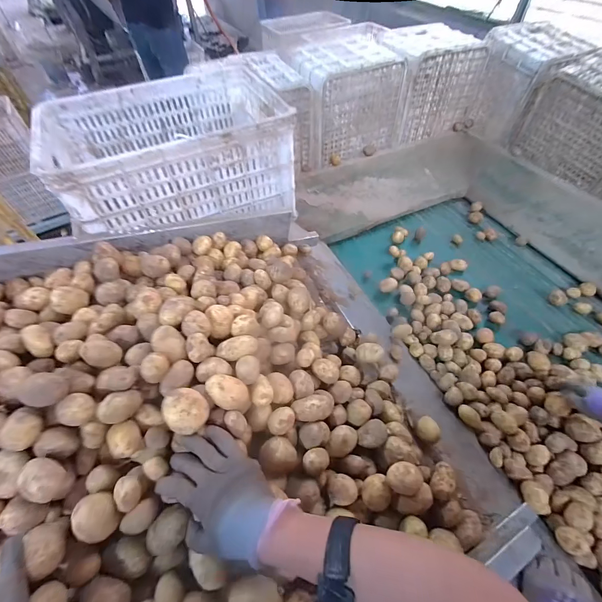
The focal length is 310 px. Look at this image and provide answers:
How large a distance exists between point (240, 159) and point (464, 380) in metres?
0.763

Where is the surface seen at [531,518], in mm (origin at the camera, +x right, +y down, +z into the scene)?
(375, 354, 501)

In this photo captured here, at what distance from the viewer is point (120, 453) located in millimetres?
381

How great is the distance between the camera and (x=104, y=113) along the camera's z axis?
775 mm

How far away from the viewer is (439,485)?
46.7cm

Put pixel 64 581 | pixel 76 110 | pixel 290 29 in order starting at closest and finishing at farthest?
1. pixel 64 581
2. pixel 76 110
3. pixel 290 29

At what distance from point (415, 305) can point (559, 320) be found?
0.421 meters

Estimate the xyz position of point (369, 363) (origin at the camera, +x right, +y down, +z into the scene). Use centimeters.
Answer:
(13.6, 12.5, 61.2)

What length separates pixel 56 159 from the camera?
706 mm

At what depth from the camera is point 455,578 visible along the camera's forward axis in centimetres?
24.2

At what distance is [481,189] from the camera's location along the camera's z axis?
121.7 centimetres

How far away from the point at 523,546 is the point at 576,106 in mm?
1204

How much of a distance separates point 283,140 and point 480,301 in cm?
74.0

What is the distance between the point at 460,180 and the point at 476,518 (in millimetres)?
1140

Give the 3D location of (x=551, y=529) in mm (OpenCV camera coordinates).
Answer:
(497, 454, 610)

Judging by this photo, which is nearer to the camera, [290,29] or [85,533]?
[85,533]

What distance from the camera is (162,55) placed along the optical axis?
1977 mm

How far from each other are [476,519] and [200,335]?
1.638ft

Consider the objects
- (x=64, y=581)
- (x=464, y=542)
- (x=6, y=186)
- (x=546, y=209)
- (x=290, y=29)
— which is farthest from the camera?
(x=290, y=29)

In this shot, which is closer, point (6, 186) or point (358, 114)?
point (358, 114)

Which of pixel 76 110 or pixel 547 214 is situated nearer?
pixel 76 110

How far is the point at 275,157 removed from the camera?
72.0 cm

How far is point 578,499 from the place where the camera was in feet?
2.029
